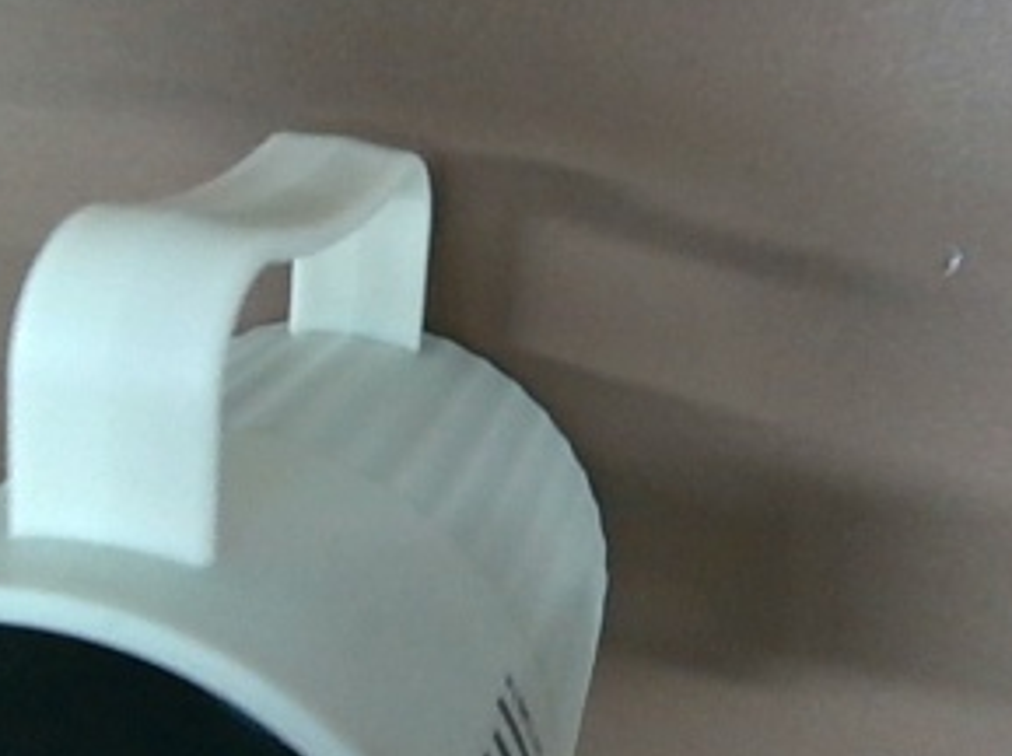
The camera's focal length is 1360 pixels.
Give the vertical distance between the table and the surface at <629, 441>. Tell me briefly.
Its height is 0 mm.

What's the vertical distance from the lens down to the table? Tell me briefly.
The camera is at 187 mm.

